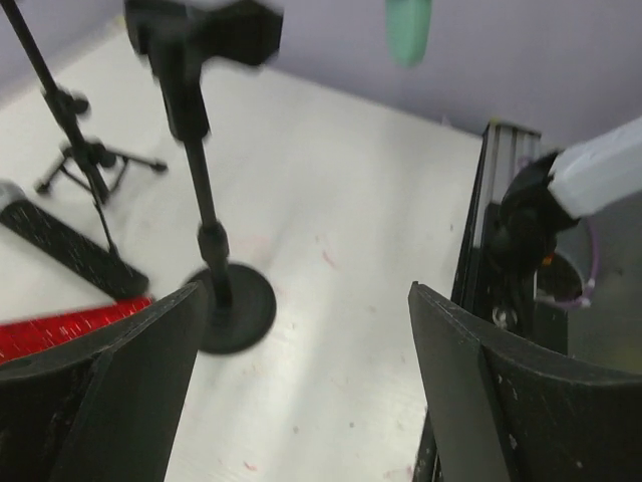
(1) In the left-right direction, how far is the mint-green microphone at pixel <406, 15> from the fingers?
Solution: Right 5.0 cm.
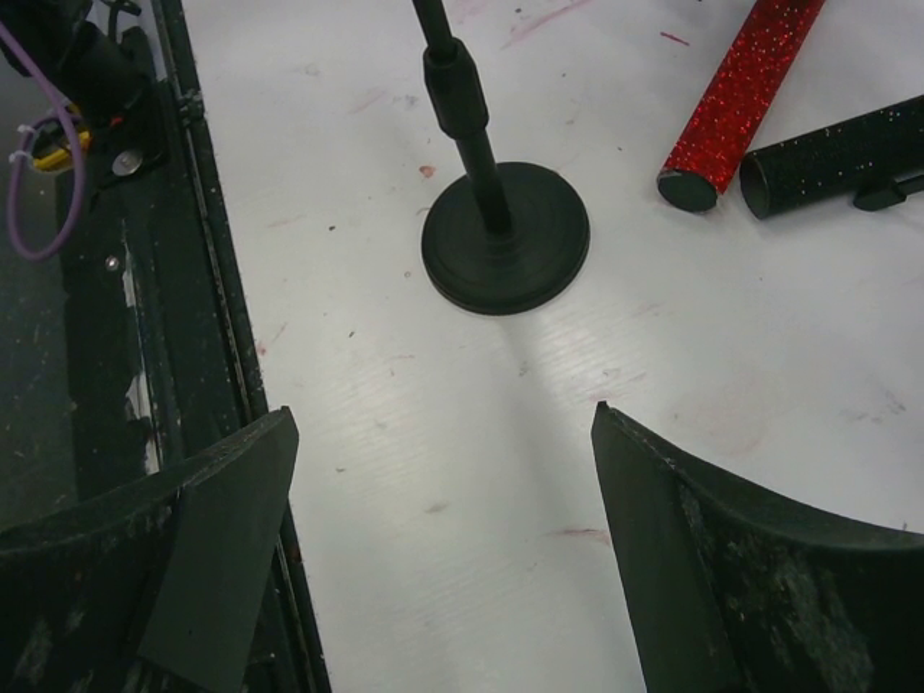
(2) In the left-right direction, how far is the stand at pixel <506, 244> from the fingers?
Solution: Right 3.3 cm.
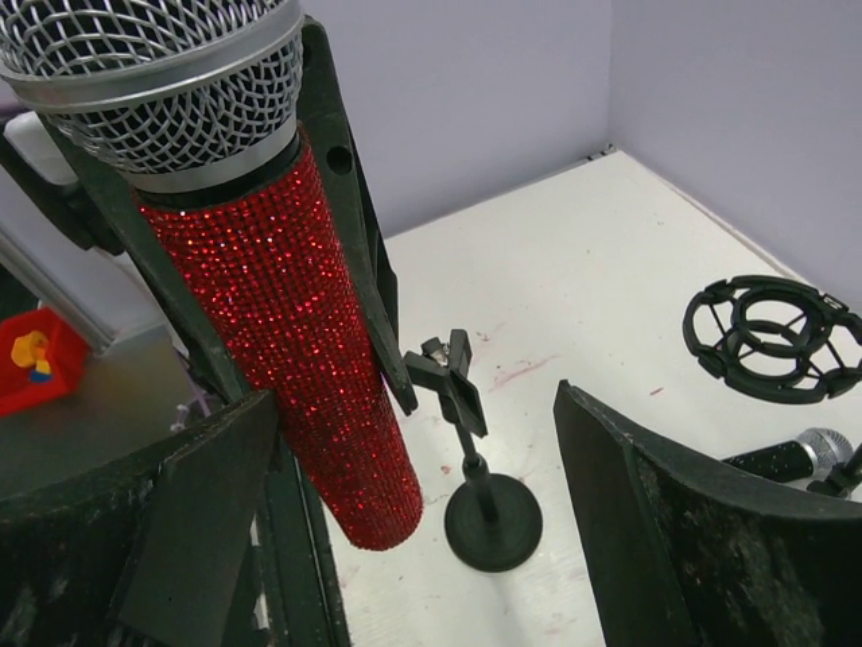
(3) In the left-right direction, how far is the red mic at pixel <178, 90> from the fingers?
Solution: Left 3.5 cm.
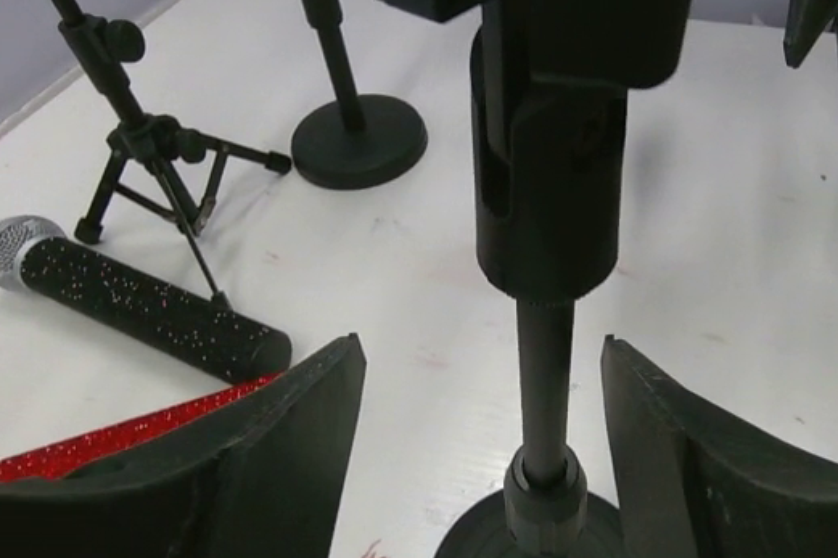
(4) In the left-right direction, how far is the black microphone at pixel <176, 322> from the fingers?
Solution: Left 18.6 cm.
